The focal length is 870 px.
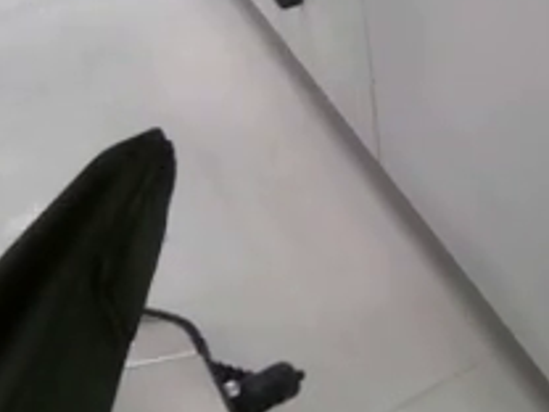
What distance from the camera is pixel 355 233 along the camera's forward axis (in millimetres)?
884

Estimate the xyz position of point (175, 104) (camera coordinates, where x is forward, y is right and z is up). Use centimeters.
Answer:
(106.0, -11.4, 12.0)

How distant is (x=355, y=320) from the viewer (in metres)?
0.826

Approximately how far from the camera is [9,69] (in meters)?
1.160

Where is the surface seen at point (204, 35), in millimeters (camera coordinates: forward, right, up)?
(1121, -86, 215)

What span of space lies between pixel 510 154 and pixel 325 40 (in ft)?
1.037

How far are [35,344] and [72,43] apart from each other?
112.0 cm

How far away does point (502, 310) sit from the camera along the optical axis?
0.659 m

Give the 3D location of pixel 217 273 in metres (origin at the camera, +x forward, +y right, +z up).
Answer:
(0.907, -0.055, -0.069)

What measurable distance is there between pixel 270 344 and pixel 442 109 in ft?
1.105

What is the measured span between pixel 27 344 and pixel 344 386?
722mm

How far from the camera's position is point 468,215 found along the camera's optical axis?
636mm

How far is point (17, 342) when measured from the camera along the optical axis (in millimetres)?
91

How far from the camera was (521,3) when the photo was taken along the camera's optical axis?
42.9 centimetres

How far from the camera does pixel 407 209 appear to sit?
0.883m

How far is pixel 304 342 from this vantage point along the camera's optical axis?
2.726 feet

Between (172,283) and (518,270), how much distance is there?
427 mm
